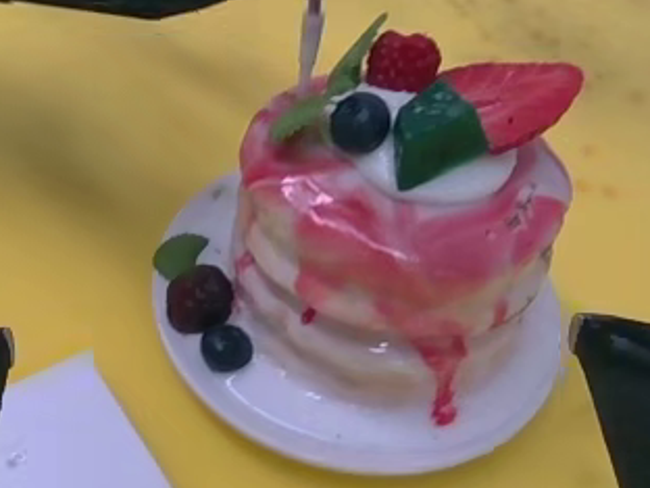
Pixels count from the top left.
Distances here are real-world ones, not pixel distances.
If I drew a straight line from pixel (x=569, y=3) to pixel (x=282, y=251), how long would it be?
About 26.2 cm.
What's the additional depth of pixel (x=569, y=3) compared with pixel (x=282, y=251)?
About 19.9 cm.
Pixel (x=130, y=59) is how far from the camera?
About 32.4 cm.
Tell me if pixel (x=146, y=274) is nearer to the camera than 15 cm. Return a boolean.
False
